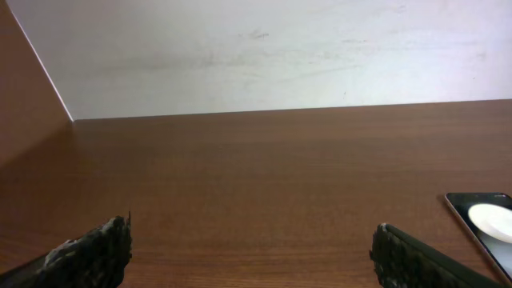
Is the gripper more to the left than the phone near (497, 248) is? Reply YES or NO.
YES.
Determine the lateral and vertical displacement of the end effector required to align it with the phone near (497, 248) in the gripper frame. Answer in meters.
0.247 meters to the right; 0.140 meters down.
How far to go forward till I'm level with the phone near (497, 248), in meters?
0.120 meters.
